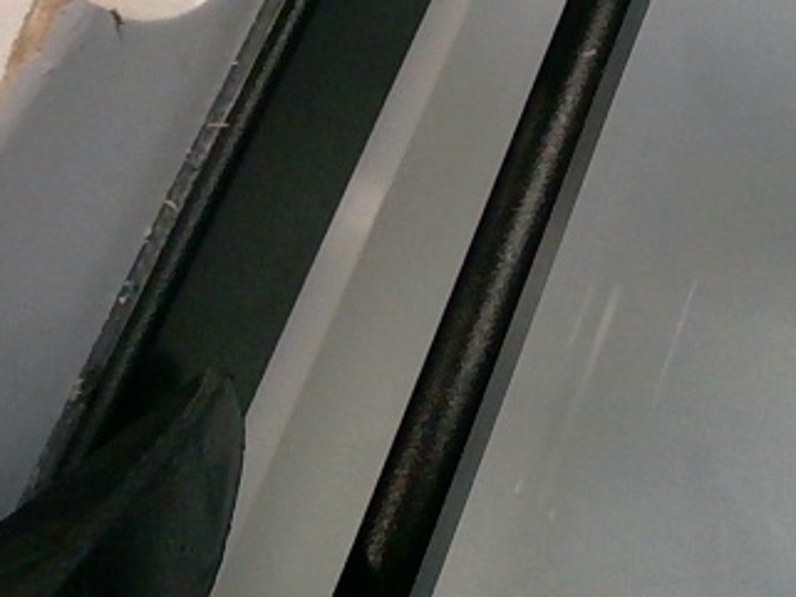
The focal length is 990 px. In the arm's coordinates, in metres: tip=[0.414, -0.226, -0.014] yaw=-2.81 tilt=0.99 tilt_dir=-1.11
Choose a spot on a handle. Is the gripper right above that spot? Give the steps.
Handle: at (534, 174)
Spot straight below the gripper: (677, 579)
Offset right in the image ≈ -0.007 m
Offset up in the image ≈ 0.022 m
Image right, in the arm's axes = (cos(yaw), sin(yaw)) = (cos(-2.81), sin(-2.81)) = (-0.946, -0.326)
Image up, in the arm's axes = (-sin(yaw), cos(yaw)) = (0.326, -0.946)
Move = offset right × image right + offset up × image up = -0.007 × (-0.946, -0.326) + 0.022 × (0.326, -0.946) = (0.014, -0.019) m
Target = tip + move = (0.414, -0.226) + (0.014, -0.019) = (0.428, -0.245) m
Distance to move = √(0.014² + (-0.019)²) = 0.024 m
Lined up (within 0.02 m)? 0.024 ≥ 0.02, so no
